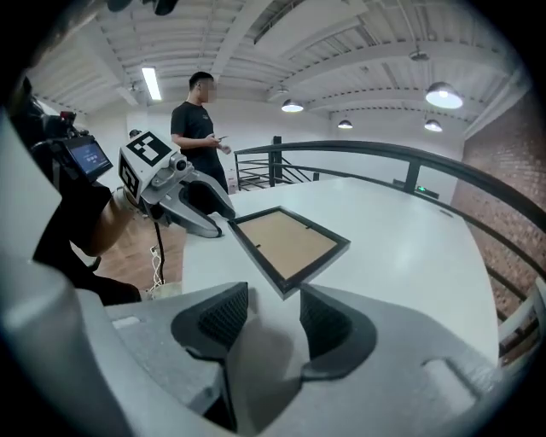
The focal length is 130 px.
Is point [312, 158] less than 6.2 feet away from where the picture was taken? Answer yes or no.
no
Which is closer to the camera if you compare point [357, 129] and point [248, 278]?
point [248, 278]
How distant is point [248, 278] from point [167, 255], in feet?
5.7 feet
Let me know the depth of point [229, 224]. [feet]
0.7 feet
